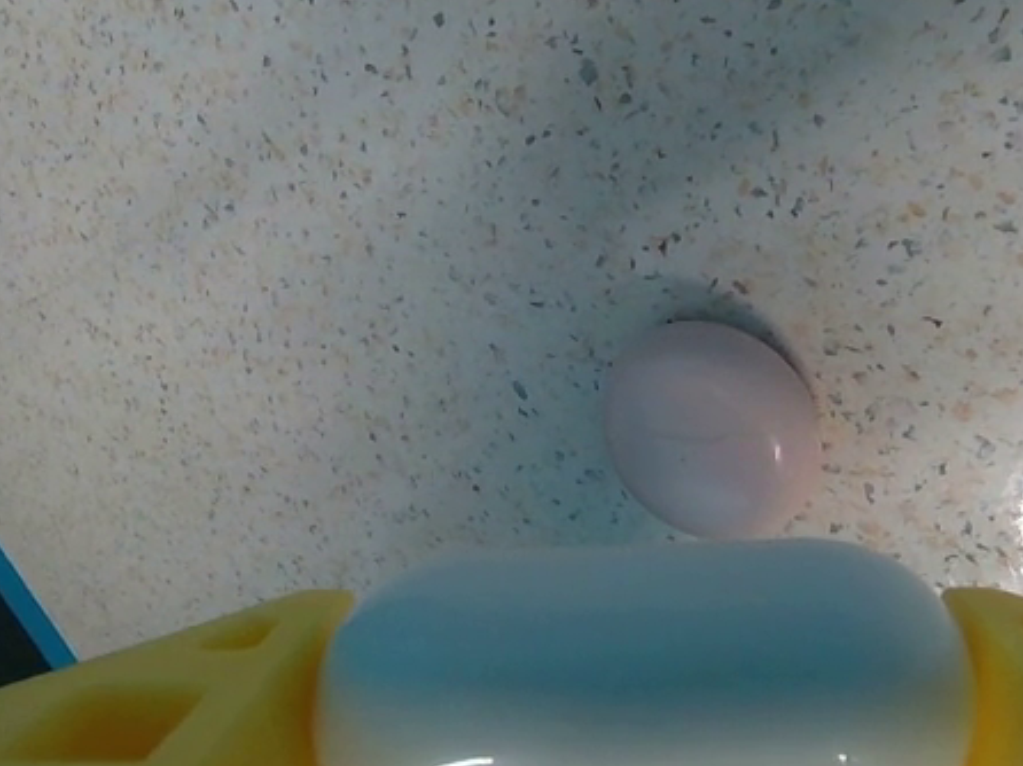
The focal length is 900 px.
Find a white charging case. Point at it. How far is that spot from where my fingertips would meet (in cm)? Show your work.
Where the fingertips would meet: at (645, 638), depth ≈ 9.3 cm
White charging case: at (677, 696), depth ≈ 7.1 cm
Ahead = object depth - fingertip depth = 7.1 - 9.3 = -2.2 cm
Right of the fingertips ≈ 0.2 cm
Down from the fingertips ≈ -0.3 cm
Total distance = √(ahead² + right² + down²) = √((-2.2)² + 0.2² + (-0.3)²) = 2.2 cm
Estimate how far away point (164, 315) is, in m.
0.30
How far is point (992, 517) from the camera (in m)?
0.18
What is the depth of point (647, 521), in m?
0.23
